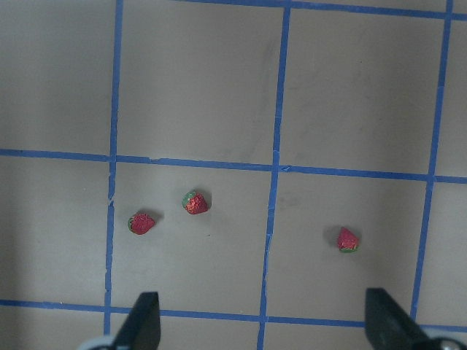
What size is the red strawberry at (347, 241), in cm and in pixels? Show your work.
Actual size: about 3.0 cm
Edges: (344, 251), (351, 232)
Size in the image = sqrt((351 - 344)^2 + (251 - 232)^2) = 20 px
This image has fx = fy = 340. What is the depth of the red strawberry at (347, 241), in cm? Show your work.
Distance from the camera = focal length * actual size / size in the image = 340 * 3.0 / 20 = 51.0 cm
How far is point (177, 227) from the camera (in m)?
0.52
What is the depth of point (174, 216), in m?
0.51
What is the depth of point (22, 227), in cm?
51.5
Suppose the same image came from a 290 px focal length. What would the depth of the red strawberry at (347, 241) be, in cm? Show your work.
Distance from the camera = focal length * actual size / size in the image = 290 * 3.0 / 20 = 43.5 cm
